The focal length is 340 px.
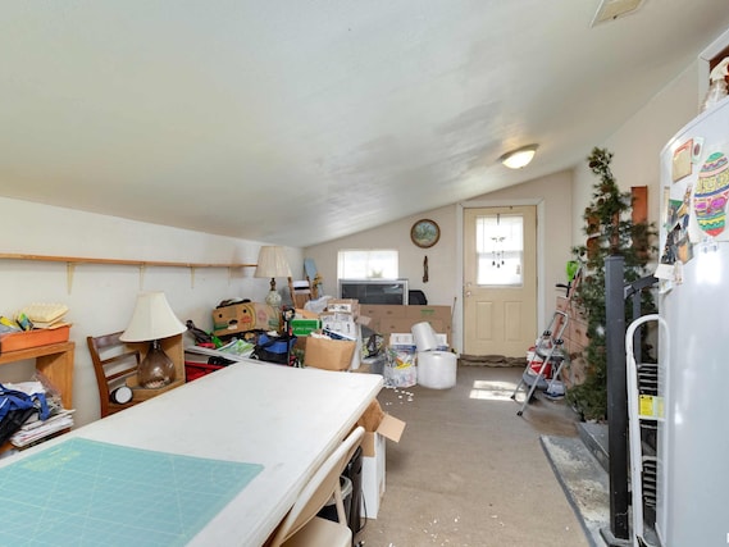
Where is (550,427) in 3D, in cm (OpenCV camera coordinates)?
(147, 122, 272)

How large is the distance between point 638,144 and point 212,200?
330cm

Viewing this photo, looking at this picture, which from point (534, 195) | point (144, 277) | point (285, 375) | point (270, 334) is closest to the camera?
point (285, 375)

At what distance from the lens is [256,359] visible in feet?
8.38

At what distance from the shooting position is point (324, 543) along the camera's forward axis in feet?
3.17

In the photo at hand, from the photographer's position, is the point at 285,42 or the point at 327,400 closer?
the point at 285,42

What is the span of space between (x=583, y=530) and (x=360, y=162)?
2.22m

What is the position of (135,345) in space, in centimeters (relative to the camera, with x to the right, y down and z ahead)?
(-144, 45, 211)

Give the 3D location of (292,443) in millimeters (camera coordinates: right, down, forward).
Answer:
(-211, 497, 988)

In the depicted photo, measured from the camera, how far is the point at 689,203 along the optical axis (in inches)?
42.7

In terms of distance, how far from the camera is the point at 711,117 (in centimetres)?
102

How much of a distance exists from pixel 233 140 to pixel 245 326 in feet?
5.80

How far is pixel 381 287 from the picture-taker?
4.66 metres

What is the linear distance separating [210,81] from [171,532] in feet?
3.88

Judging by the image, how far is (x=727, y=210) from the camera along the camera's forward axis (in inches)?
36.1

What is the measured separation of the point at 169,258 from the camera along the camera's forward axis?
7.94 ft

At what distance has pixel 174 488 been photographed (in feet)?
2.54

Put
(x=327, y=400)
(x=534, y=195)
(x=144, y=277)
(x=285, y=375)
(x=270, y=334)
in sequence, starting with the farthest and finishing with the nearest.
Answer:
(x=534, y=195) > (x=270, y=334) > (x=144, y=277) > (x=285, y=375) > (x=327, y=400)

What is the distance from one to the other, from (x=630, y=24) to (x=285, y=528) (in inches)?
92.3

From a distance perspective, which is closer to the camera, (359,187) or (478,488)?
(478,488)

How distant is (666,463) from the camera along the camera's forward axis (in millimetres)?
1187

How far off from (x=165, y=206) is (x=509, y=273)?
4.11m

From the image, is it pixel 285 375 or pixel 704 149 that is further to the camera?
pixel 285 375
